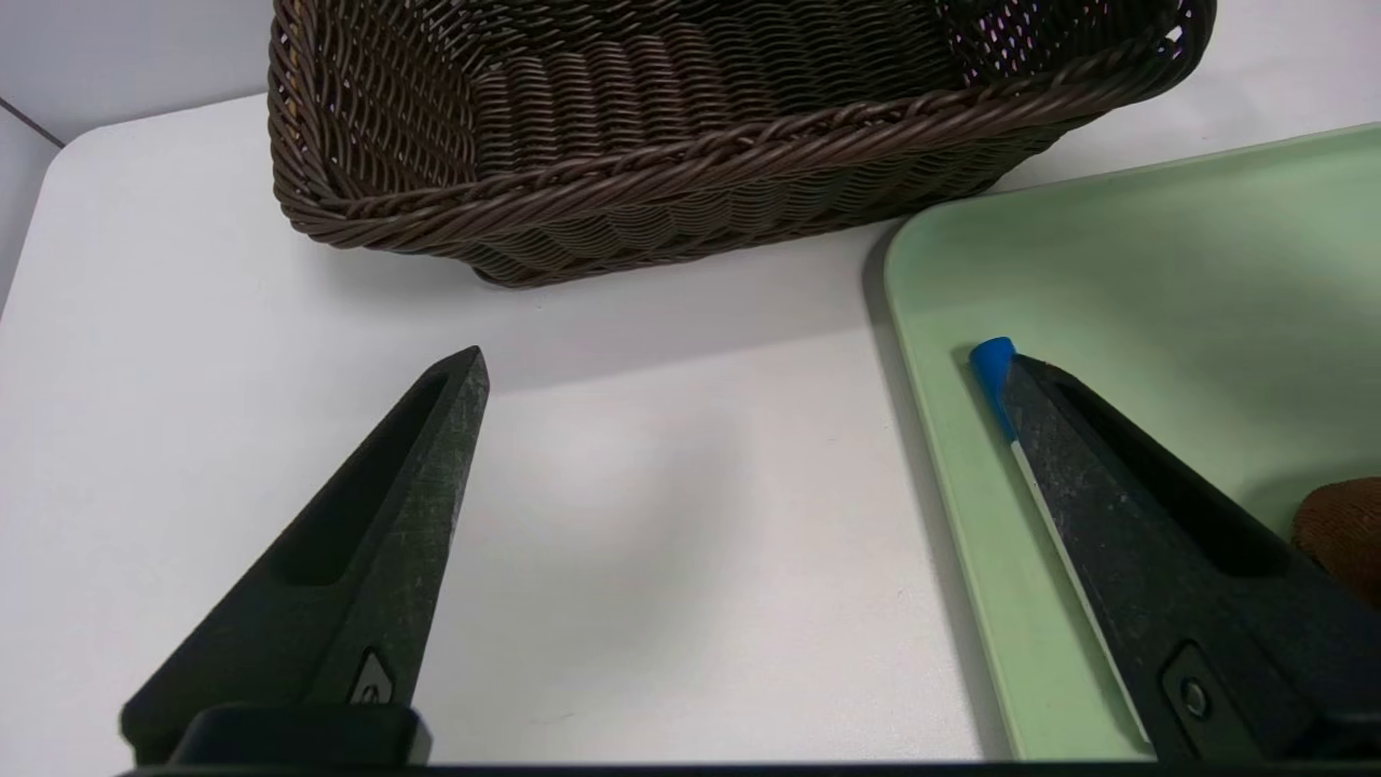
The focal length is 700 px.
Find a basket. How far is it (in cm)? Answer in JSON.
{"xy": [647, 164], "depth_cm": 20.9}
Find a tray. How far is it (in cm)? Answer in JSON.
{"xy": [1134, 271], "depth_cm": 27.8}
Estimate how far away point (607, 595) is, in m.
0.258
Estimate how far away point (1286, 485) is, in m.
0.239
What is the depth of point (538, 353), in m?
0.302
